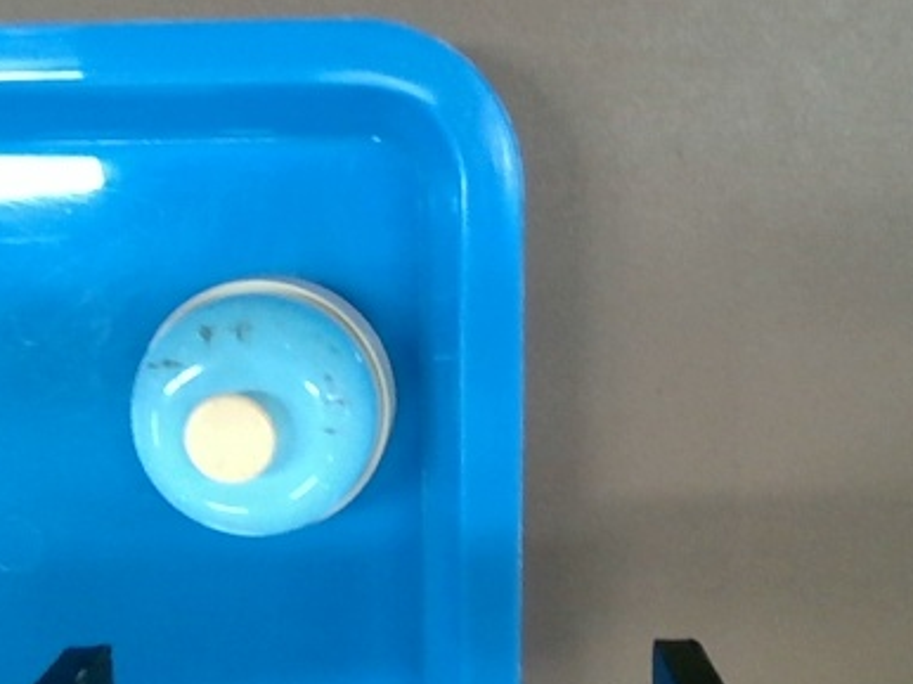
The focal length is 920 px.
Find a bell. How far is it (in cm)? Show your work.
Position in the image: (263, 405)
Opposite edges: (133, 408), (393, 408)
Size in pixels = 393 - 133 = 260 px
Real size ≈ 6.1 cm
Depth = focal length · real size / size in pixels = 920 · 6.1 / 260 = 21.6 cm
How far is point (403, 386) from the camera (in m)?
0.239
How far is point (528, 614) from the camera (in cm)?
24.8
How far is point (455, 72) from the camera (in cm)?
20.0
